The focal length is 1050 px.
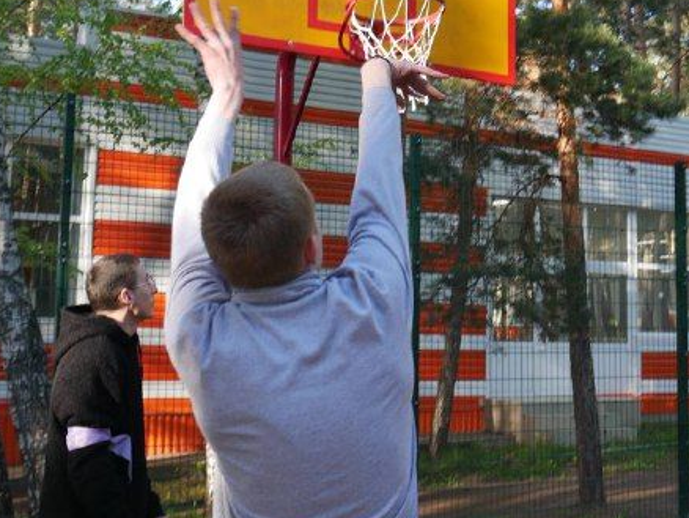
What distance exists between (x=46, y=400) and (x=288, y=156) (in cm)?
546

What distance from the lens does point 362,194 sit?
6.71 ft

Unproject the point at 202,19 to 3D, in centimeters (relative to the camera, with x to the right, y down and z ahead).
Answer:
(-30, -51, 223)

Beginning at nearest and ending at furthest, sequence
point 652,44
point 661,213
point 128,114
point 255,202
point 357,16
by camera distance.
point 255,202, point 357,16, point 128,114, point 661,213, point 652,44

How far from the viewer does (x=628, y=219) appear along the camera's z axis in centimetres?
1149

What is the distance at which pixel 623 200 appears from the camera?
13.7 meters

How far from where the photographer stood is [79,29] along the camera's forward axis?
11062 mm

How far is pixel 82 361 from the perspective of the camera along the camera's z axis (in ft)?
12.5

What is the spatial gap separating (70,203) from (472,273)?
433cm

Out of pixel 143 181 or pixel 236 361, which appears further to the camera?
pixel 143 181

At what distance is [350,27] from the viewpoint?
5.06 m

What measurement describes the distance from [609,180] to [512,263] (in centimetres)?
465

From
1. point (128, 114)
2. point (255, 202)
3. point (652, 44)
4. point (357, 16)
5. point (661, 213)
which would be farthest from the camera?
point (652, 44)

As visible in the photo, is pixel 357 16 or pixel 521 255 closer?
pixel 357 16

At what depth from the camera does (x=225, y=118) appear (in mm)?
2204

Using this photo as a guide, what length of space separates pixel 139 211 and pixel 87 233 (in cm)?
121

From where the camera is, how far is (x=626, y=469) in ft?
34.5

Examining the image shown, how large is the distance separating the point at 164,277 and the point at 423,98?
990cm

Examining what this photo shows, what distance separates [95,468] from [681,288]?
6769 millimetres

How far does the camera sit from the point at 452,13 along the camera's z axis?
21.1ft

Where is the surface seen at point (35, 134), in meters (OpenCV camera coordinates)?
(-2.92, -1.19, 10.15)

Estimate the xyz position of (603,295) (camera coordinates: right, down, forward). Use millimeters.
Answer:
(2721, 381, 10854)

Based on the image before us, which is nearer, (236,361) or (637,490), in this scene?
(236,361)
